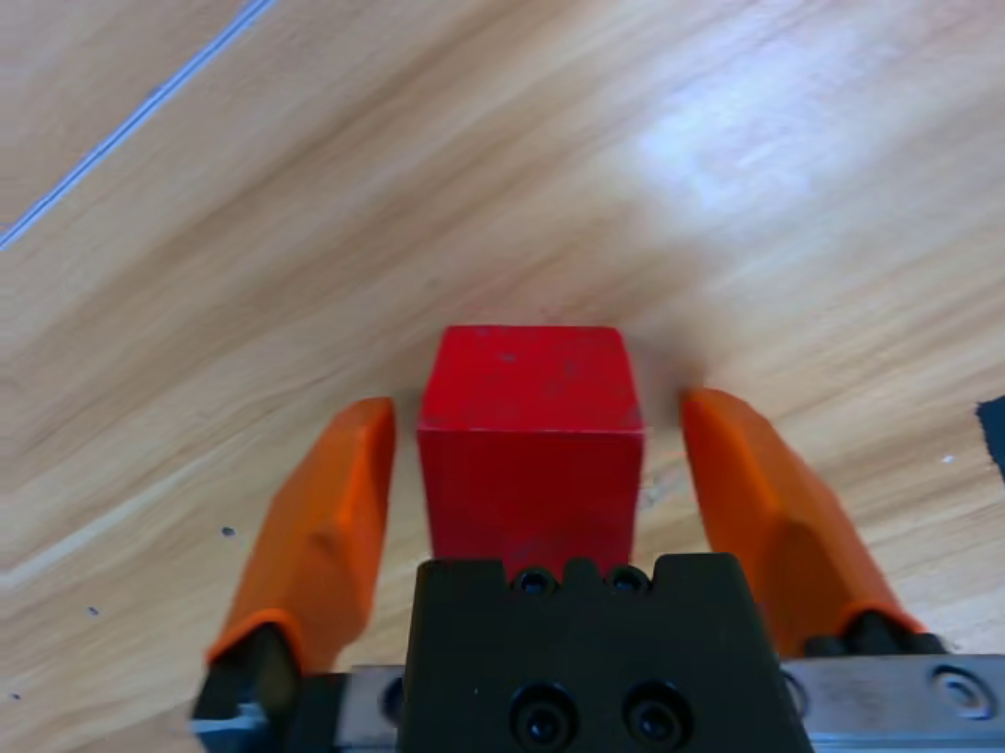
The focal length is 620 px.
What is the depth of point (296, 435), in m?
0.16
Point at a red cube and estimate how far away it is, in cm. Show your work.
Location: (529, 455)
Edge pixels: (420, 451), (643, 451)
Size in the image = 643 - 420 = 223 px
Actual size ~ 4.0 cm
Distance from the camera = focal length * actual size / size in the image = 620 * 4.0 / 223 = 11.1 cm
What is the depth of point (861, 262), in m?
0.13
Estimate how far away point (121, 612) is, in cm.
20.1
